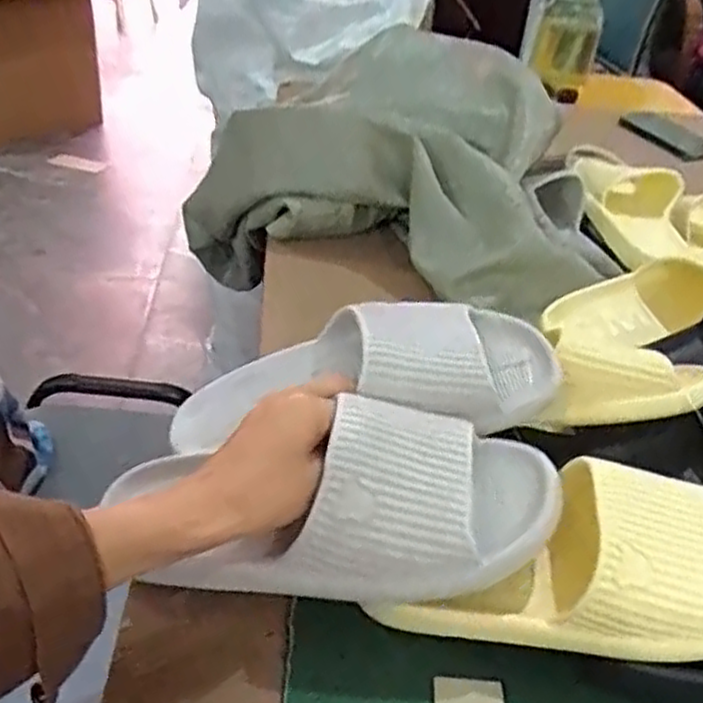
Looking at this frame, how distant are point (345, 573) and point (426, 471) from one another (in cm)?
7.1

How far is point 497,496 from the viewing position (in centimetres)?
43.9

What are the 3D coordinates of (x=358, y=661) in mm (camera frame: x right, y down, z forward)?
(4, 173, 415)

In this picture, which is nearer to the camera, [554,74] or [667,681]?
[667,681]

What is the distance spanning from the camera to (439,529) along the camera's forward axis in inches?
15.83

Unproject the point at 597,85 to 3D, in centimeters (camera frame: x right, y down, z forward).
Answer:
(44.5, -47.7, 146.5)

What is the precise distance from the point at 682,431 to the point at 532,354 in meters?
0.12

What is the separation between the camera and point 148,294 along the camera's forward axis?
88.85 inches

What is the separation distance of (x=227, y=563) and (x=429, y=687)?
13.2cm

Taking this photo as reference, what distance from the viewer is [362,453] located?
0.42 metres

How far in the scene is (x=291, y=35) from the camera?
1.41 meters

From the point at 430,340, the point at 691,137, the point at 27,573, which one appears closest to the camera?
the point at 27,573

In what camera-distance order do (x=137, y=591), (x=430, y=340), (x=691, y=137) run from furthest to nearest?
(x=691, y=137), (x=430, y=340), (x=137, y=591)

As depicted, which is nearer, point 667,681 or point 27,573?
point 27,573

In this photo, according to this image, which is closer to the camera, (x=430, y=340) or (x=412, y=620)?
(x=412, y=620)

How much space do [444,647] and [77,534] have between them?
21.6cm

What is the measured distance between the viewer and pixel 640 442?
0.55 m

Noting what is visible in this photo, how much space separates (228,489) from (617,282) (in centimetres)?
52.1

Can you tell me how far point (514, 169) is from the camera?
2.699 ft

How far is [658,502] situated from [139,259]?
2642mm

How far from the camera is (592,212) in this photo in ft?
3.00

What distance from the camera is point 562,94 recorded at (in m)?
1.48

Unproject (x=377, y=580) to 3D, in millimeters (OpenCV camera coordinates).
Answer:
(14, 124, 407)
